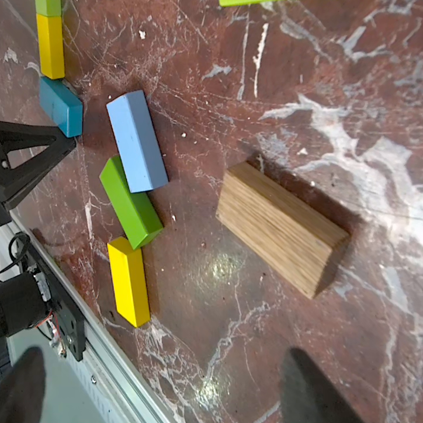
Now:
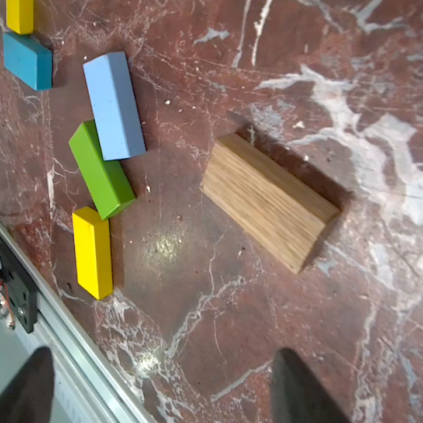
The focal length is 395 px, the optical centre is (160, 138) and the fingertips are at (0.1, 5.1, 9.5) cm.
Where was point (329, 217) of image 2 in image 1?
[337, 241]
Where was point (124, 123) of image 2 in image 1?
[146, 157]
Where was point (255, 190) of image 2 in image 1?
[265, 217]
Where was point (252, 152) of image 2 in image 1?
[261, 180]
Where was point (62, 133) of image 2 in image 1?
[94, 168]
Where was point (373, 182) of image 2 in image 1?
[377, 205]
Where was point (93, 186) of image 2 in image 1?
[123, 217]
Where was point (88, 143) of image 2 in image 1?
[116, 177]
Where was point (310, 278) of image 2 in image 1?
[329, 303]
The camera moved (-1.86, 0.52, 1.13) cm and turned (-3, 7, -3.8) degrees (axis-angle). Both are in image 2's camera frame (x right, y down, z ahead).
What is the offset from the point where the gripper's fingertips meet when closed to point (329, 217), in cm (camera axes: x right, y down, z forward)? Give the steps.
Match in image 1: (337, 241)
Lens distortion: small
Corrected for the turn = (337, 241) rotated by (3, -7, 3.8) degrees = (274, 224)
Shift in x = 274 - 329 = -55 px
Pixels from centre = 274 - 160 = 114 px
Depth = (focal length × move right - pixels from centre × move ahead) / shift = (395 × (-1.86) - 114 × 1.13) / (-55) = (-734.7 - 128.82) / (-55) = -863.52 / (-55) = 15.7 cm
Right of the camera ≈ 6.7 cm
Down from the camera ≈ 2.9 cm
From the fingertips = (right, down, depth) - fingertips = (6.7, 2.9, 15.7) - (0.1, 5.1, 9.5) = (6.6, -2.2, 6.2) cm
Between the fingers? no
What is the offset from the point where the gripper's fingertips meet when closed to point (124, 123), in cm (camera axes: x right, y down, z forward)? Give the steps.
Match in image 1: (146, 157)
Lens distortion: small
Corrected for the turn = (146, 157) rotated by (3, -7, 3.8) degrees = (97, 134)
Shift in x = 97 - 124 = -27 px
Pixels from centre = 97 - 160 = -63 px
Depth = (focal length × move right - pixels from centre × move ahead) / shift = (395 × (-1.86) - (-63) × 1.13) / (-27) = (-734.7 - (-71.19)) / (-27) = -663.51 / (-27) = 24.6 cm
Right of the camera = (x - centre x) × depth / focal length = (124 - 160) × 24.6 / 395 = -2.2 cm
Down from the camera = (y - centre y) × depth / focal length = (123 - 138) × 24.6 / 395 = -0.9 cm
From the fingertips = (right, down, depth) - fingertips = (-2.2, -0.9, 24.6) - (0.1, 5.1, 9.5) = (-2.3, -6.0, 15.1) cm
Between the fingers? no
